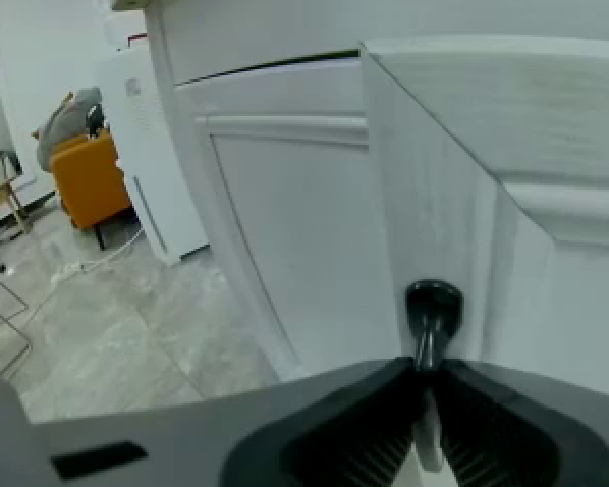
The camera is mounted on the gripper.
[request] By what amount is the spot at (x=168, y=170) deeper than the spot at (x=265, y=212)?
[reply] roughly 98.9 cm
[request] From this vantage point, how far off is the spot at (x=280, y=312)?
[reply] roughly 40.5 cm
[request] What's the z-distance of the spot at (x=359, y=176) from the camera?
[reply] roughly 18.4 cm
[request] Say how far the spot at (x=168, y=170) is from the spot at (x=265, y=212).
[reply] roughly 114.6 cm
